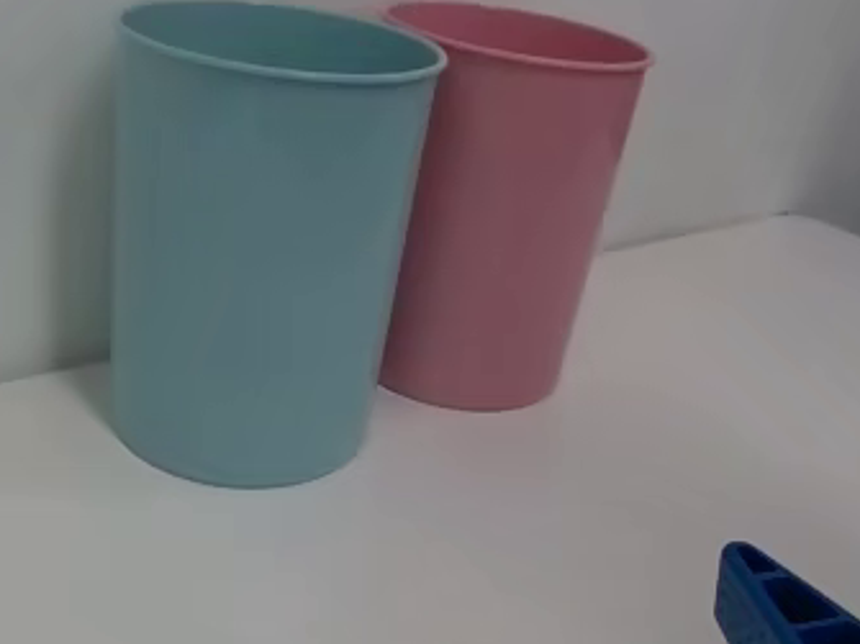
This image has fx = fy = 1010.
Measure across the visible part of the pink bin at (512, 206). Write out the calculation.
Physical size ≈ 26.0 cm
Edges: (513, 409), (518, 12)
Size in pixels = √((518 − 513)² + (409 − 12)²) = 397 px
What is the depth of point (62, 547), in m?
0.457
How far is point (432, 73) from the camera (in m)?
0.474
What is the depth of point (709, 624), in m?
0.464
